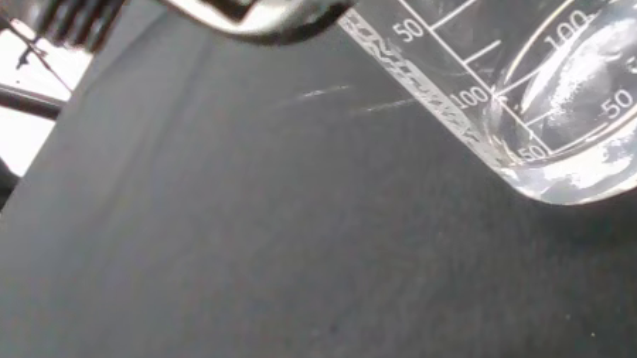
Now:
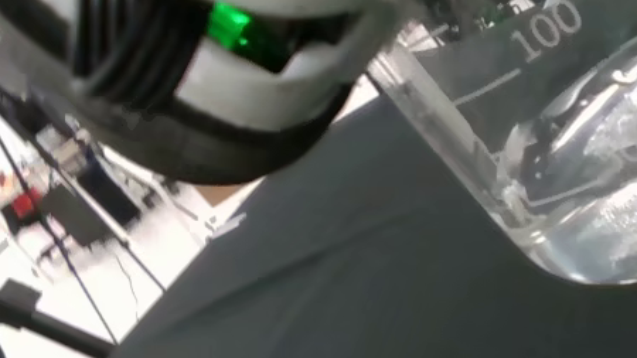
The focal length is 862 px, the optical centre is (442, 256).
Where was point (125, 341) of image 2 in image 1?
[72, 97]
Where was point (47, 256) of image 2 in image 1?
[26, 62]
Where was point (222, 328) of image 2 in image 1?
[153, 57]
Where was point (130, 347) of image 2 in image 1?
[78, 99]
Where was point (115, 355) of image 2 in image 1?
[66, 110]
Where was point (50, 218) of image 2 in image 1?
[17, 22]
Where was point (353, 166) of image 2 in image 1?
out of view
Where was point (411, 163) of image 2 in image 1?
out of view
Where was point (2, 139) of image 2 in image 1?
out of view
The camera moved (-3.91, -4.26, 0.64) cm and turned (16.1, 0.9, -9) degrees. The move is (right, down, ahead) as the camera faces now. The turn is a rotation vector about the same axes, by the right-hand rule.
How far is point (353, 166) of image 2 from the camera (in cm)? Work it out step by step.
In image 1: out of view, so can't triangulate
Depth by eye ~ 68.8 cm
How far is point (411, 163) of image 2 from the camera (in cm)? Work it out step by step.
In image 1: out of view, so can't triangulate
Depth by eye ~ 60.2 cm
